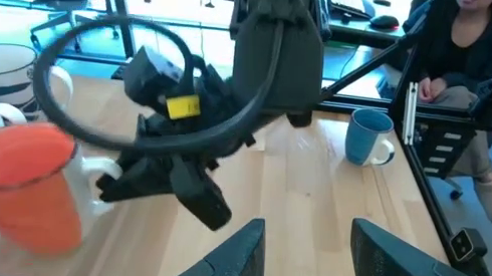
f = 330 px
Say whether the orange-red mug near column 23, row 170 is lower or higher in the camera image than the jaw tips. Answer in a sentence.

The orange-red mug near column 23, row 170 is higher in the camera image.

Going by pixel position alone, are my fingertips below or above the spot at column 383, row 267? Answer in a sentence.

The fingertips appear above the spot at column 383, row 267 in the frame.

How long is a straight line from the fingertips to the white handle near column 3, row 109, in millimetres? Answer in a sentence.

Measured at the fingertips, my distance to the white handle near column 3, row 109 is 364 mm.

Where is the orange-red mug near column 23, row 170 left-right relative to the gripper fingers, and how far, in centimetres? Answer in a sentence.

The side-to-side move that centers the gripper on the orange-red mug near column 23, row 170 is 23 cm to the left.

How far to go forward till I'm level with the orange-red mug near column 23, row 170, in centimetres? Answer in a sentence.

The forward offset of the orange-red mug near column 23, row 170 from the gripper's fingertips along the tool axis is 16 cm.

